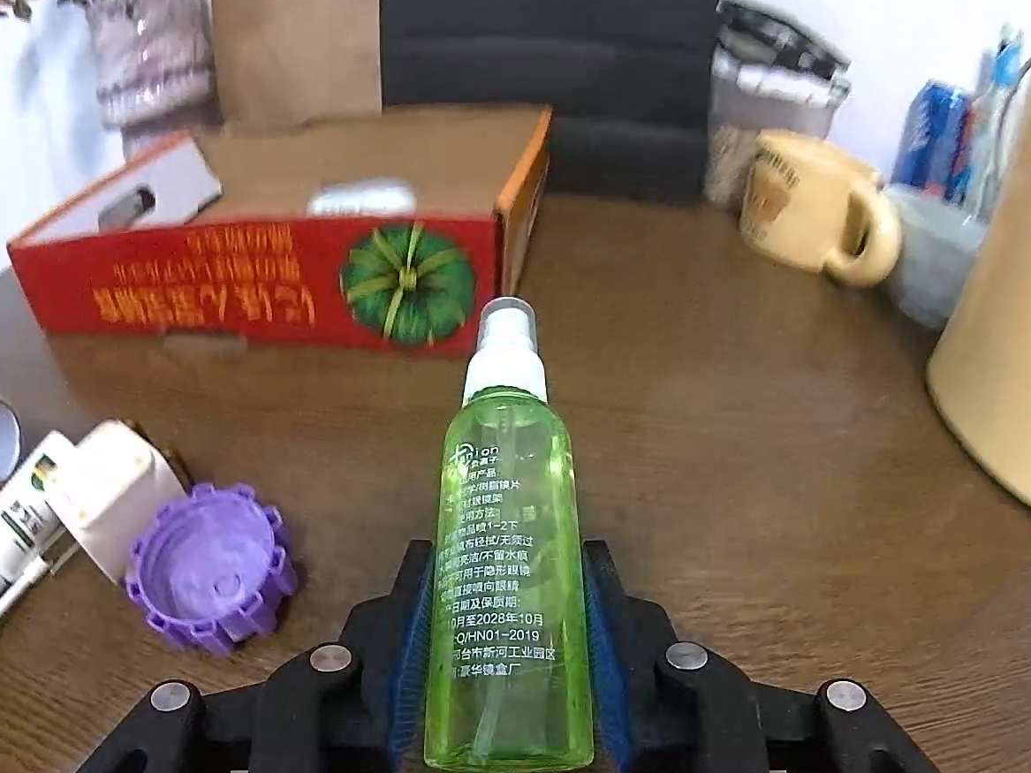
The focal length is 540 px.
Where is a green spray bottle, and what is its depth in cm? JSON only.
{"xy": [508, 668], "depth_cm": 8.3}
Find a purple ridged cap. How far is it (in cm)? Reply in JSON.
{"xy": [208, 576], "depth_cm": 13.5}
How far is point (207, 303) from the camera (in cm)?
23.4
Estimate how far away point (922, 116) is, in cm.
35.2
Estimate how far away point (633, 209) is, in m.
0.384
